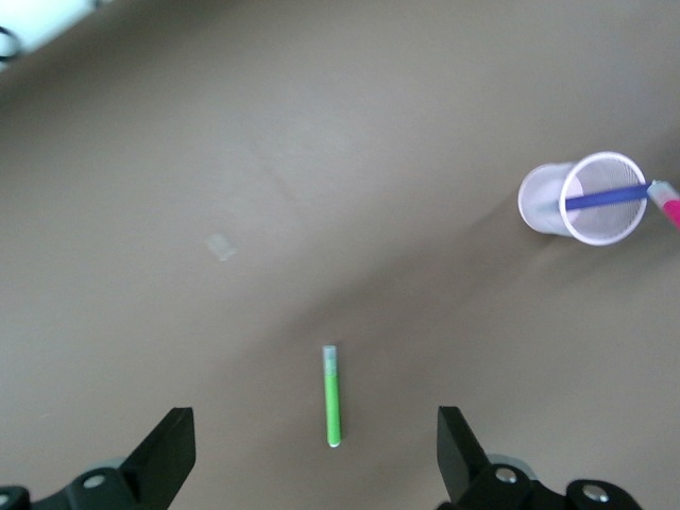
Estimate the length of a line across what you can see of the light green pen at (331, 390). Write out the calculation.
Real span ≈ 13.2 cm
Edges: (329, 345), (334, 446)
Span in pixels = √((334 - 329)² + (446 - 345)²) = 101 px
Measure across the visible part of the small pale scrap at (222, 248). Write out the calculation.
Real span ≈ 3.2 cm
Edges: (210, 236), (230, 256)
Span in pixels = √((230 - 210)² + (256 - 236)²) = 28 px
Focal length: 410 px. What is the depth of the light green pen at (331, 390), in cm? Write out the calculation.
Depth = focal length × real span / span in pixels = 410 × 13.2 / 101 = 53.6 cm
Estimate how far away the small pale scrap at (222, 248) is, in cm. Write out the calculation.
Depth = focal length × real span / span in pixels = 410 × 3.2 / 28 = 46.9 cm
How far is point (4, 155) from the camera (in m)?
0.45
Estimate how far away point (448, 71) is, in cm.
46.7
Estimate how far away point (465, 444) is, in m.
0.12
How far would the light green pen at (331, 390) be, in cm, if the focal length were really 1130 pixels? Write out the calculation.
Depth = focal length × real span / span in pixels = 1130 × 13.2 / 101 = 147.7 cm
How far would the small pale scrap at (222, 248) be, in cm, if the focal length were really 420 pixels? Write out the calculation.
Depth = focal length × real span / span in pixels = 420 × 3.2 / 28 = 48.0 cm
